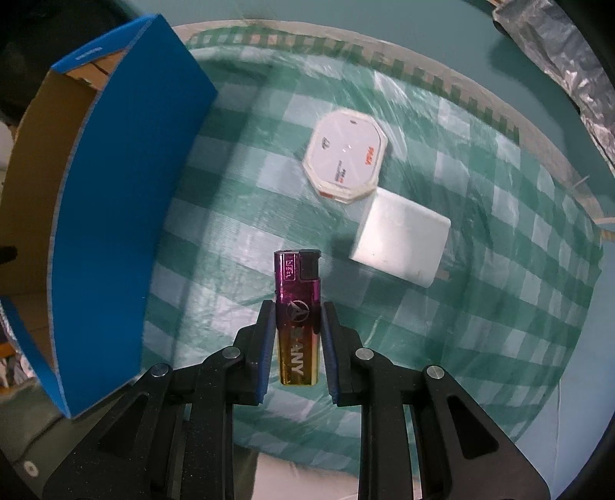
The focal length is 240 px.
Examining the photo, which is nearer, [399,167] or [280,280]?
[280,280]

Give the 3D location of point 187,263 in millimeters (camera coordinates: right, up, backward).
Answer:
(-92, -12, -183)

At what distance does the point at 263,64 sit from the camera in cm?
17.3

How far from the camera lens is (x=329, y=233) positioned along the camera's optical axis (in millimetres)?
171

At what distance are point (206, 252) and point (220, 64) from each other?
19.0cm

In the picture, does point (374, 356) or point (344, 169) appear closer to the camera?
point (374, 356)

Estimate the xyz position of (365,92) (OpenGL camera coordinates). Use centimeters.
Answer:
(5.8, 13.5, -16.6)

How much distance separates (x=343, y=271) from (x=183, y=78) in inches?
7.55

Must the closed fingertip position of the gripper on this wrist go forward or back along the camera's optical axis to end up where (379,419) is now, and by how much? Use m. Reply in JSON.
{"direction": "back", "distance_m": 0.083}

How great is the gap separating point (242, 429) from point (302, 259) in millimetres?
193

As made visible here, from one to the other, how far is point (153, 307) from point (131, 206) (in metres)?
0.100

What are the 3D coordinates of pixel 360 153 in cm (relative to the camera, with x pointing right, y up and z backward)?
(4.3, 6.5, -14.8)

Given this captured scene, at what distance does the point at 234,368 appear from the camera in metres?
0.071

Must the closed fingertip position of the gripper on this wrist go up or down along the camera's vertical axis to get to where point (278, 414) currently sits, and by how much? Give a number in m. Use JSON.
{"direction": "down", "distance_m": 0.113}

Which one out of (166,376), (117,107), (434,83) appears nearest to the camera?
(166,376)

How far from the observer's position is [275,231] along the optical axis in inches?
6.90

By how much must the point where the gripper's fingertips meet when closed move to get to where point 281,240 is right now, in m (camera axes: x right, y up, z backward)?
(-0.013, 0.043, -0.046)

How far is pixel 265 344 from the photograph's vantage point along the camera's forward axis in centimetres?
8.6

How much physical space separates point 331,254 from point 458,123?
17.1cm

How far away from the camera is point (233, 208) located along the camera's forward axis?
178 millimetres

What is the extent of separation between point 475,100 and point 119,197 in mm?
322

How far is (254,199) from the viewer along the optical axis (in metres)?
0.177

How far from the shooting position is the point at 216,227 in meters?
0.180

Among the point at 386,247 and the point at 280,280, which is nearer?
the point at 280,280

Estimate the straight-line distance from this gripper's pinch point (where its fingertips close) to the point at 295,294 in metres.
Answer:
0.022

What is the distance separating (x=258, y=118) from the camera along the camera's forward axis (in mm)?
176

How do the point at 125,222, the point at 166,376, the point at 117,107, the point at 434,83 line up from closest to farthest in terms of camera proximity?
1. the point at 166,376
2. the point at 117,107
3. the point at 125,222
4. the point at 434,83
